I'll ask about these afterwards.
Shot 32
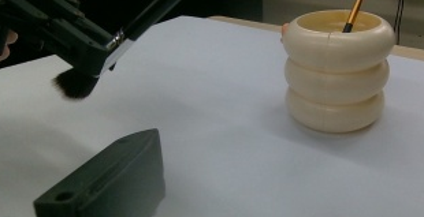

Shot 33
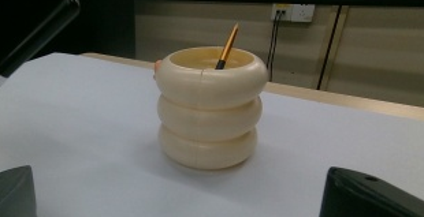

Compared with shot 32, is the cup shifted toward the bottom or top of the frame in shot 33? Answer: Bottom.
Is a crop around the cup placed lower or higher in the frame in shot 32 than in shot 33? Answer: Higher.
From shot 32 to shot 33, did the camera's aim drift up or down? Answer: Up.
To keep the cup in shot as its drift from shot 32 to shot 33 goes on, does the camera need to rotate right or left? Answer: Left.
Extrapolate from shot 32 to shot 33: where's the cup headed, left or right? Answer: Left.
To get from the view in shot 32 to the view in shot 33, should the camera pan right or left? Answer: Right.
